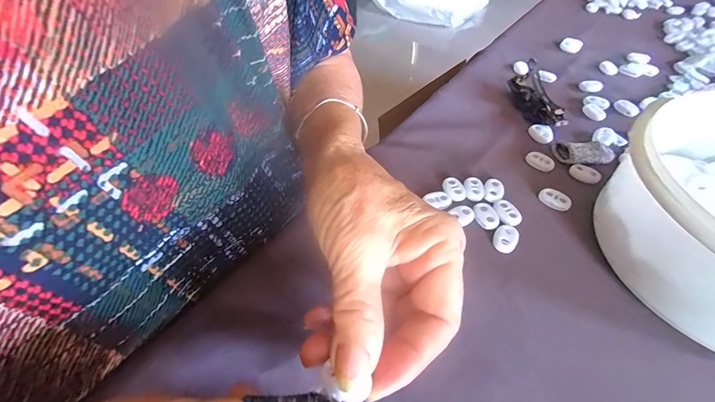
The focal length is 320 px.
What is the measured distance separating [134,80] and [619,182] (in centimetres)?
25.8

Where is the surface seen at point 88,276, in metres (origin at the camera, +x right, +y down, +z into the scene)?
(-0.125, 0.035, 0.149)

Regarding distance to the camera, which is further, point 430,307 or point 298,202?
point 298,202

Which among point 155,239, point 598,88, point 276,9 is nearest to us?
point 155,239

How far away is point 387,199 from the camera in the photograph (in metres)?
0.152

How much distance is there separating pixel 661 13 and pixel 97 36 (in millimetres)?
666

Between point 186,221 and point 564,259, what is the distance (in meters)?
0.239

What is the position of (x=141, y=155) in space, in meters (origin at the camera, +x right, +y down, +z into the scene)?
(-0.098, -0.020, 0.145)

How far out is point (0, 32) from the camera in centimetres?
10.0

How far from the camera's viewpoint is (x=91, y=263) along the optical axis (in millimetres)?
146

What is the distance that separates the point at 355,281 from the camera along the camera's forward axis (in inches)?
5.16

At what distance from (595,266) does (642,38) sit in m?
0.388

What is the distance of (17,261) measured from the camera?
12.5 cm

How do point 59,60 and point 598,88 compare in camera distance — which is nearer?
point 59,60

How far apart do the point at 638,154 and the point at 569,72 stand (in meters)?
0.245

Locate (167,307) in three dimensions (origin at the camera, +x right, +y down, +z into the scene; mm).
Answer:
(-113, 63, 190)

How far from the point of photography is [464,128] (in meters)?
0.305

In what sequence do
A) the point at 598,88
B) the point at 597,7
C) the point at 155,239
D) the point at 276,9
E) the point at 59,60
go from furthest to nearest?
1. the point at 597,7
2. the point at 598,88
3. the point at 276,9
4. the point at 155,239
5. the point at 59,60

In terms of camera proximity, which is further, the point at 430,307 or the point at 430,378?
the point at 430,378

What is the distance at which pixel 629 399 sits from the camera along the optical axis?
0.554 feet

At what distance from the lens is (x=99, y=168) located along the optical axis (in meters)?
0.134

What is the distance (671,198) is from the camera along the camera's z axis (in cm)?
15.5

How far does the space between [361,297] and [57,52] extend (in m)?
0.141
